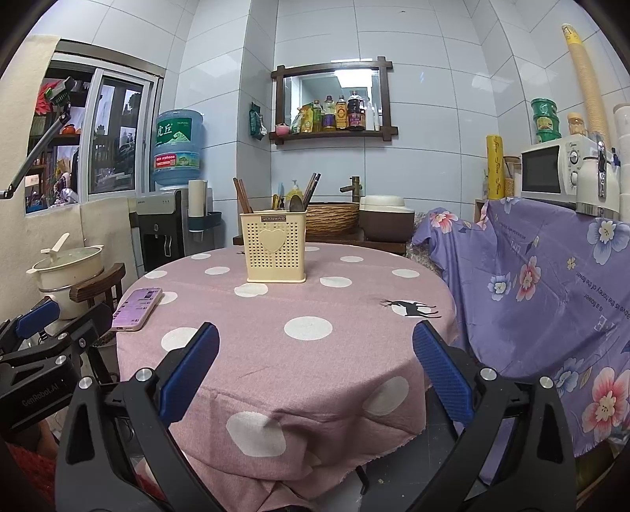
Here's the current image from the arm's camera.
1. Which of the spot at pixel (356, 345) and the spot at pixel (238, 264) is at the front, depth-wise?
1) the spot at pixel (356, 345) 2) the spot at pixel (238, 264)
1
2. Give an estimate of the distance between the spot at pixel (462, 217) and the spot at pixel (143, 299).
1) 61 inches 2) 29 inches 3) 126 inches
1
3. Tell me the distance between the spot at pixel (396, 158) and the spot at pixel (356, 345).
1) 14 inches 2) 26 inches 3) 50 inches 4) 7 inches
3
4. Is the spot at pixel (396, 158) nearer to the camera than the spot at pixel (358, 459), or the other way round?
1) the spot at pixel (358, 459) 2) the spot at pixel (396, 158)
1
5. How far is the spot at pixel (219, 130) away from the spot at pixel (358, 459)?
1) 99 inches 2) 55 inches
2
